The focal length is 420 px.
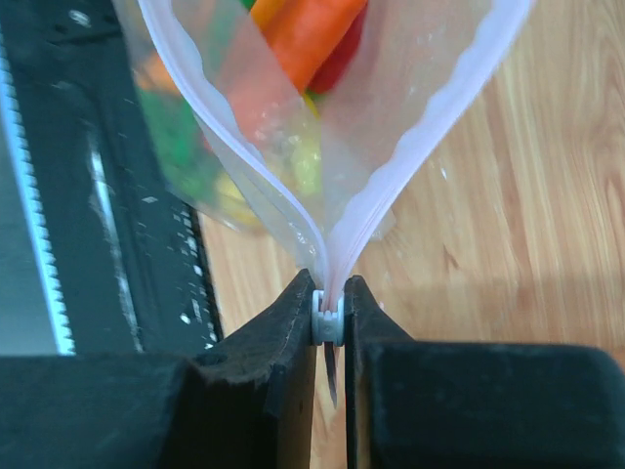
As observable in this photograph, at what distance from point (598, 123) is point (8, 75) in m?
0.50

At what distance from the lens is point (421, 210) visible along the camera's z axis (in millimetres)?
355

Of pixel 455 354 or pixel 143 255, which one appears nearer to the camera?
pixel 455 354

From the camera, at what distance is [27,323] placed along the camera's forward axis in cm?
37.1

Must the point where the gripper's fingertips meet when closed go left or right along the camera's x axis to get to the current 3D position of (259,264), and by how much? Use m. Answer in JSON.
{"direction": "left", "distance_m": 0.051}

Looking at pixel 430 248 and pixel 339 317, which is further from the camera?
pixel 430 248

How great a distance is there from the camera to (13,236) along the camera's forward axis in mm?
368

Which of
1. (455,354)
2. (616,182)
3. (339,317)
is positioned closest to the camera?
(455,354)

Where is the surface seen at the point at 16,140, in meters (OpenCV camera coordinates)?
(-0.244, -0.078, 0.365)

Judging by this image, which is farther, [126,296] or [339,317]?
[126,296]

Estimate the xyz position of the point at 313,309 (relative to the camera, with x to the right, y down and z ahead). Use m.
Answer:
(0.001, 0.021, 0.118)

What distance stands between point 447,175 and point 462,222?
1.67 inches

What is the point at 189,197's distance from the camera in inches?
14.27

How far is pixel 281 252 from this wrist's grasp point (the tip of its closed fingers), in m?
0.21

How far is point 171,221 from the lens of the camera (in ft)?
1.19

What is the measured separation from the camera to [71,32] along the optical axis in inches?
14.04

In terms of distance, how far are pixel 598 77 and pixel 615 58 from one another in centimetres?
2.3

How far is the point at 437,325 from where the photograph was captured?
1.173ft

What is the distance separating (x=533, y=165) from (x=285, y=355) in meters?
0.34

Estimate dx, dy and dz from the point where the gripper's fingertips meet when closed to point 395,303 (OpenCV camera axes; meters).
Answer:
(0.065, 0.042, 0.209)

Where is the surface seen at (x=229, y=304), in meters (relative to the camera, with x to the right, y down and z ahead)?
(-0.069, 0.060, 0.365)

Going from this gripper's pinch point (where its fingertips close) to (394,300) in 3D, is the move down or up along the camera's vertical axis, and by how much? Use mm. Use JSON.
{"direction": "down", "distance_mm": 40}

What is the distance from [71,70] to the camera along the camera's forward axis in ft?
1.18

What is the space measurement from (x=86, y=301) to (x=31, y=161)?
0.407 feet

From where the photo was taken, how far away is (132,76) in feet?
1.18

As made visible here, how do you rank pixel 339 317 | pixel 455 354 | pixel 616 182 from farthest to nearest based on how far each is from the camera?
pixel 616 182 > pixel 339 317 > pixel 455 354

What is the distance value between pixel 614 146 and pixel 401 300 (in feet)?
0.76
